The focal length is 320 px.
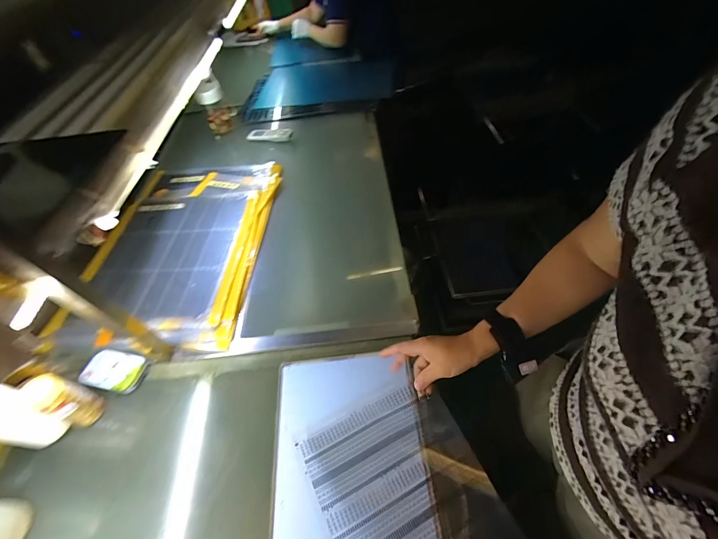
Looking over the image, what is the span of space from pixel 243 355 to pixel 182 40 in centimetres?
76.6

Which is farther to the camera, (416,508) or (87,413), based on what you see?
(87,413)

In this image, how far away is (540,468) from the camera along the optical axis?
82.7 centimetres

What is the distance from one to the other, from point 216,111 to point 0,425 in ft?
3.12

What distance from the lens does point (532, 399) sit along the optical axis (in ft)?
1.66

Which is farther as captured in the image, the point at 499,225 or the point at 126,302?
the point at 499,225

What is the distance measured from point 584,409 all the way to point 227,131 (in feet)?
4.00

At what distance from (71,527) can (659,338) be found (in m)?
0.86

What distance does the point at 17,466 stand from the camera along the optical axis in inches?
20.26

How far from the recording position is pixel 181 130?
106.6 cm

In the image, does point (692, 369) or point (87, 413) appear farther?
point (87, 413)

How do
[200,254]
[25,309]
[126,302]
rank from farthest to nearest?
[200,254]
[126,302]
[25,309]

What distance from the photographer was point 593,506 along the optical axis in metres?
0.38

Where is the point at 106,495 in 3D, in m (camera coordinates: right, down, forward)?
(-0.463, 0.414, 0.581)

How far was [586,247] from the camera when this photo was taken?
1.275ft

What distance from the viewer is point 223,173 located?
98.5 cm

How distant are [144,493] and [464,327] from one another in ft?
3.38

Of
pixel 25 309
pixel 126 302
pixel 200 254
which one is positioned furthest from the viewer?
pixel 200 254

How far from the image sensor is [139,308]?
2.260ft

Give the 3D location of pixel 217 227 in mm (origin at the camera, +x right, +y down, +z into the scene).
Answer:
(-374, -111, 835)

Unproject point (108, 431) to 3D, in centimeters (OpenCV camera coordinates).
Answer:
(-48.5, 31.4, 61.4)

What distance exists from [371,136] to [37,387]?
110.6 centimetres

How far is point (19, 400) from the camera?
482mm
